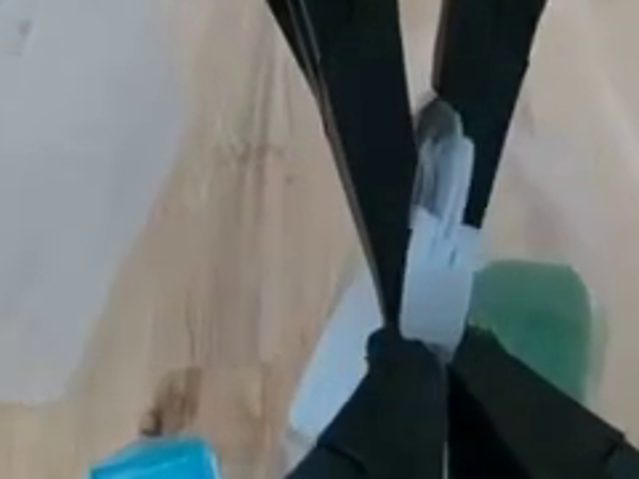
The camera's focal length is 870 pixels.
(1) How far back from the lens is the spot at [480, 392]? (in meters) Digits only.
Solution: 0.086
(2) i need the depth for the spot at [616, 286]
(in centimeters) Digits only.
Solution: 28.4
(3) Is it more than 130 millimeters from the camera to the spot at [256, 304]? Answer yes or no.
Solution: Yes.
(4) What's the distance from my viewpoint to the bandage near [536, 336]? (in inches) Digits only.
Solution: 10.7
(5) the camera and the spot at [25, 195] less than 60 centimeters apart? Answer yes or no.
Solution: Yes.
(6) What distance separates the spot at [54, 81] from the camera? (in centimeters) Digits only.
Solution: 40.9
